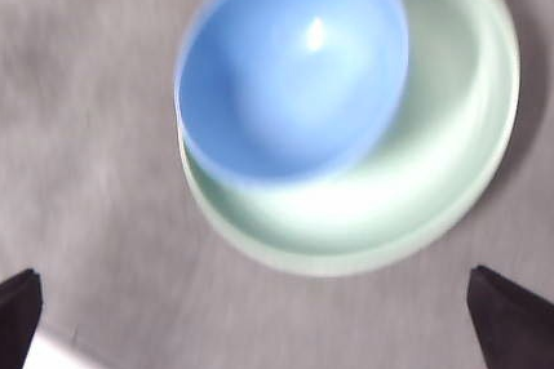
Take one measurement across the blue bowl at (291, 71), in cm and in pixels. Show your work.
Actual size ≈ 12.8 cm
Edge pixels: (177, 65), (407, 65)
Size in the image = 407 - 177 = 230 px
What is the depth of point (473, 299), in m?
0.121
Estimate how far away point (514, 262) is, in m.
0.284
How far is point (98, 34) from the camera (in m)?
0.461
